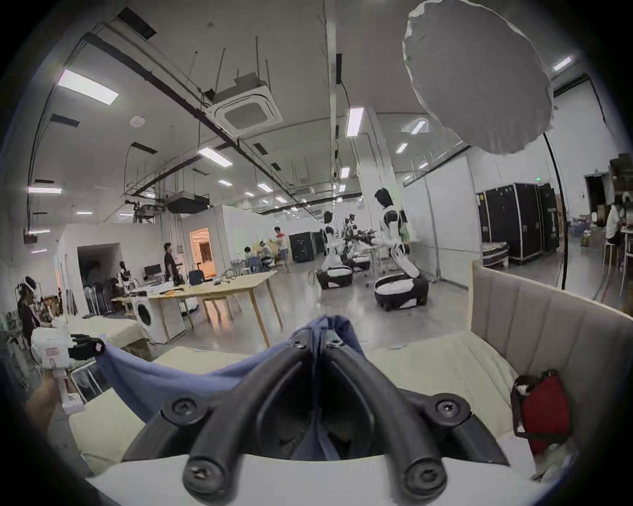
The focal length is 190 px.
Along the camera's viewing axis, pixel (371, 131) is 5.07 m out.
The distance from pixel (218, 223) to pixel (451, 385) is 7.65 m.
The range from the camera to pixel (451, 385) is 0.45 m.
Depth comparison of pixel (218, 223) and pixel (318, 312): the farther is pixel (218, 223).
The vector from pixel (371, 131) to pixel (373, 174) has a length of 1.53 m.
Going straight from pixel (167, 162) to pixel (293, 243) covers 6.16 m.
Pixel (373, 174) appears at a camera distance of 5.28 m.
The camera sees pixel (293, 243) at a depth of 8.21 m.
